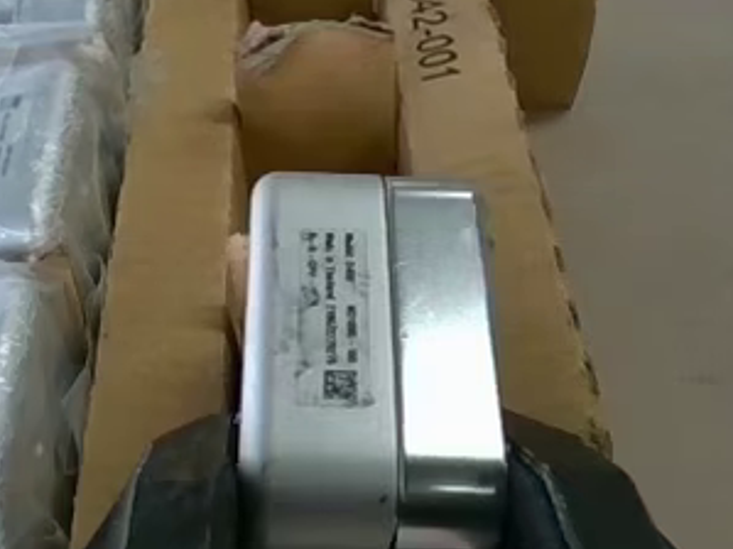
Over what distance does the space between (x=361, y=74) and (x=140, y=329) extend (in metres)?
0.058

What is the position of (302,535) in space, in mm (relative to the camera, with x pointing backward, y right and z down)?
(-81, -5, 22)

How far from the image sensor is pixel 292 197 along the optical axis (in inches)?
3.89

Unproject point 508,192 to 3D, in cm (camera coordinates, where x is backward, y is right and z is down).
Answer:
(-13.9, 1.9, -1.1)

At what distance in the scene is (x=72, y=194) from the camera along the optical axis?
12.9 cm

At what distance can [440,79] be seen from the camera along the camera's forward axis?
0.524ft

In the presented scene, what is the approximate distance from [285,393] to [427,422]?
0.041 feet

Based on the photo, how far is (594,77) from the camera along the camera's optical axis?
0.702 ft

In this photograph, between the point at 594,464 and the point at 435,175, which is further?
the point at 435,175

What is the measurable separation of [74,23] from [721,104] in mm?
129

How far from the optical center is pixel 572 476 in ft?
0.260

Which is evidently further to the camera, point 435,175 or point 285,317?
point 435,175

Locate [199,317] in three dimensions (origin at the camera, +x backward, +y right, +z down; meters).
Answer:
(-0.124, -0.021, 0.006)

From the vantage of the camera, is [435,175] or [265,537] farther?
[435,175]

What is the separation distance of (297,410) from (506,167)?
71mm

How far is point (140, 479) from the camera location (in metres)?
0.079

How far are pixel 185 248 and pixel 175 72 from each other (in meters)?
0.043

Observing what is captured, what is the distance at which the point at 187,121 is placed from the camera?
0.503ft

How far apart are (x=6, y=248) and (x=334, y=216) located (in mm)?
47

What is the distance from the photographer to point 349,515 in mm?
80

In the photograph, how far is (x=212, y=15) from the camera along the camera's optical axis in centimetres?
17.4
